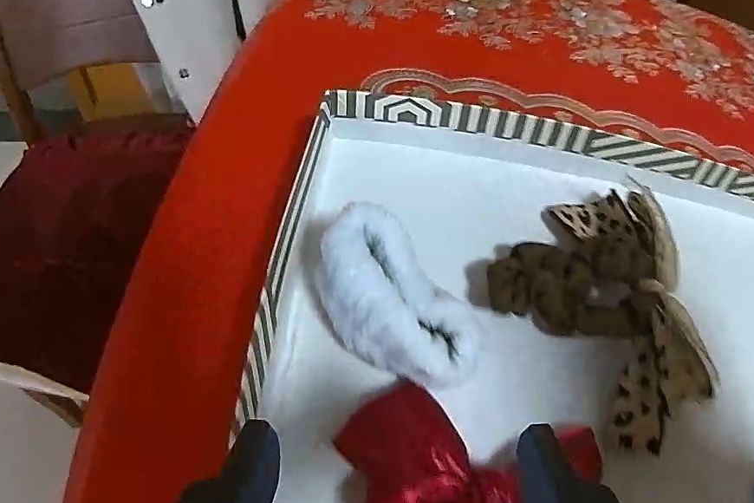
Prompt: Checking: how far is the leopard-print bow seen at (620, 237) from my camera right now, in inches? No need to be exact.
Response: The depth is 10 in.

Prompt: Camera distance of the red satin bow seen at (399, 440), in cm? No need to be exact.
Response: 20 cm from the camera.

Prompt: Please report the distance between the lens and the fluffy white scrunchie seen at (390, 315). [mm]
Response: I'd estimate 197 mm.

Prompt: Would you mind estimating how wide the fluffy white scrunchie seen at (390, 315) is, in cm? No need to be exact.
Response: roughly 5 cm

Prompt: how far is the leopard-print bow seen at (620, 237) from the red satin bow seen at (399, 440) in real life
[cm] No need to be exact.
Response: Roughly 16 cm in a straight line.

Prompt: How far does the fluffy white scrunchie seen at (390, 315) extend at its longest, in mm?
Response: Roughly 77 mm at its longest.

